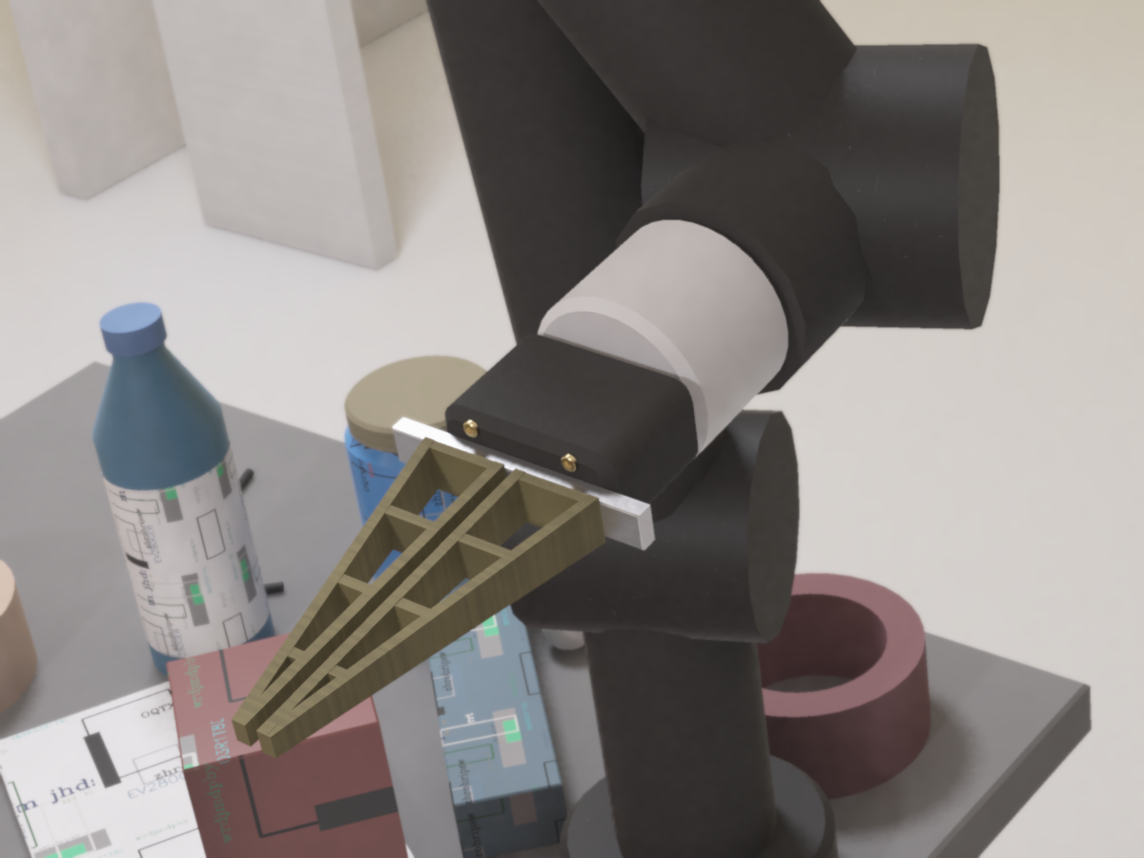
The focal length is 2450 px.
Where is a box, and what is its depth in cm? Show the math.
Position in the image: (497, 741)
Opposite edges: (443, 742), (547, 721)
Apparent size = sqrt((547 - 443)**2 + (742 - 721)**2) = 106 px
Physical size ~ 4.9 cm
Distance = focal length * physical size / apparent size = 2450 * 4.9 / 106 = 113.3 cm
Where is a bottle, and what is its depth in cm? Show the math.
Position in the image: (175, 496)
Opposite edges: (109, 499), (235, 466)
Apparent size = sqrt((235 - 109)**2 + (499 - 466)**2) = 130 px
Physical size ~ 6.3 cm
Distance = focal length * physical size / apparent size = 2450 * 6.3 / 130 = 118.7 cm
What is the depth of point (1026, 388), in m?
2.62
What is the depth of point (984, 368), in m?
2.67
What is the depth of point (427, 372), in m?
1.25
